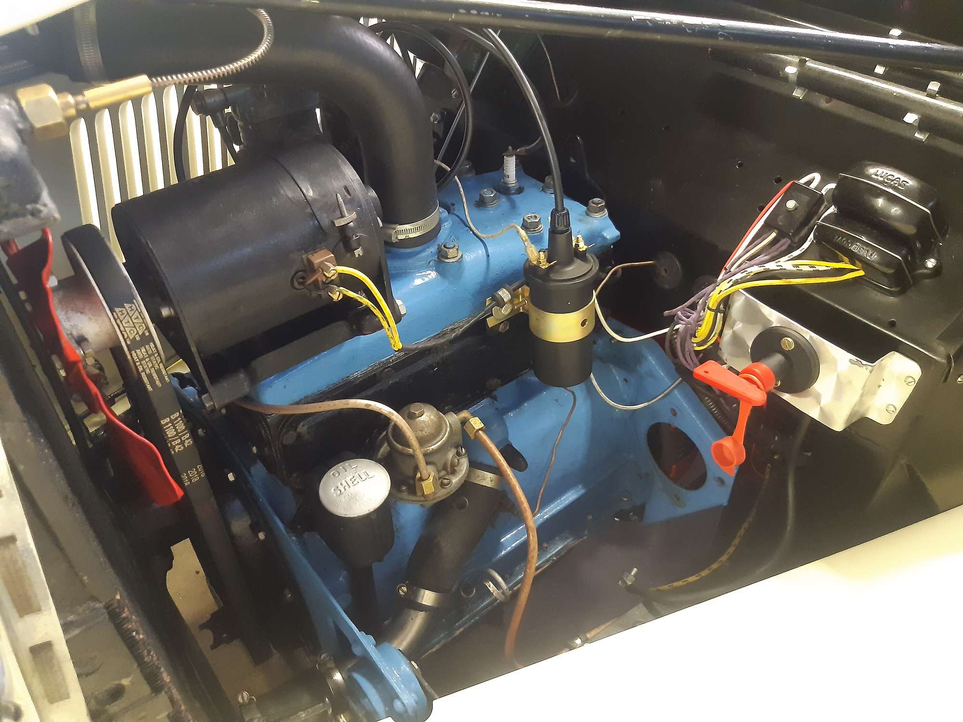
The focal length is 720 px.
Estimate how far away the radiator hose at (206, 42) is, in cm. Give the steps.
Edges: (51, 20), (437, 221)
Real size ≈ 34.2 cm
Size in the image = √((437 - 51)² + (221 - 20)²) = 435 px
Distance from the camera = focal length · real size / size in the image = 720 · 34.2 / 435 = 56.6 cm
